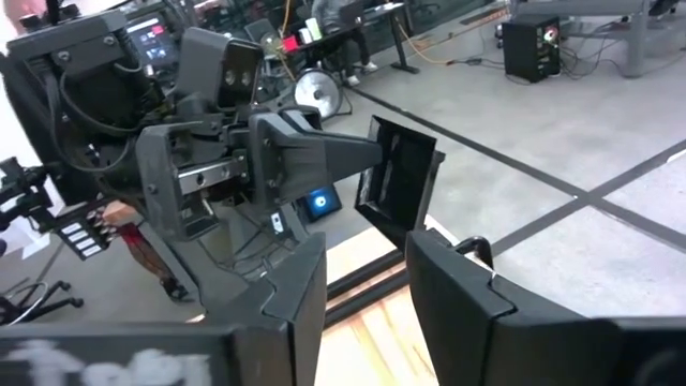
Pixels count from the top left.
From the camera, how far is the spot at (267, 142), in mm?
The depth is 207 mm.
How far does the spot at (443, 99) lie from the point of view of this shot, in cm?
I'd estimate 359.0 cm.
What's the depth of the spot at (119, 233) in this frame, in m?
Around 1.544 m.
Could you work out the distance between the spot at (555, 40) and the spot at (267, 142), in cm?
367.7 cm or so.
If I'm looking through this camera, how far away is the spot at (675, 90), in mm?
Maybe 2362 mm.
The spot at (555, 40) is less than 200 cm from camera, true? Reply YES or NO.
NO.
